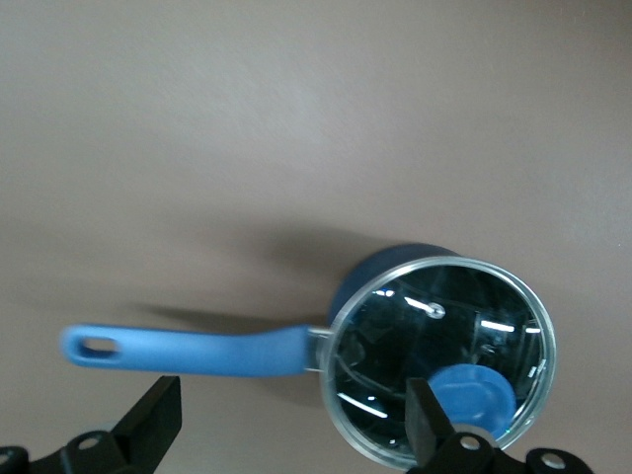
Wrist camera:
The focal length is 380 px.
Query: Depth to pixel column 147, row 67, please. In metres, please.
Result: roughly 0.315m
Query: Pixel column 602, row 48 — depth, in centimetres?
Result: roughly 32.8cm
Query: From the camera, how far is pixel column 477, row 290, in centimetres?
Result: roughly 28.8cm
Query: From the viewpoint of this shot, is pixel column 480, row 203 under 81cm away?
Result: yes
